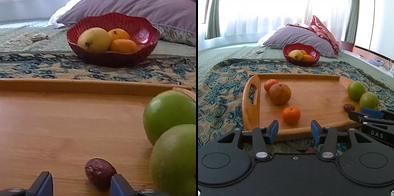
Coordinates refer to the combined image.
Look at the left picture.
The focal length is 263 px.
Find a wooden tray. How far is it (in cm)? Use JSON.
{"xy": [51, 123], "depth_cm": 29.6}
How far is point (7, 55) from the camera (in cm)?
58.7
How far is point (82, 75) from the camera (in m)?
0.468
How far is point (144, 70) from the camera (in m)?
0.497
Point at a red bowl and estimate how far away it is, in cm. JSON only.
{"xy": [142, 32], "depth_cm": 60.2}
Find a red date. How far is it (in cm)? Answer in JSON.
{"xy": [100, 169], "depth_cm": 19.4}
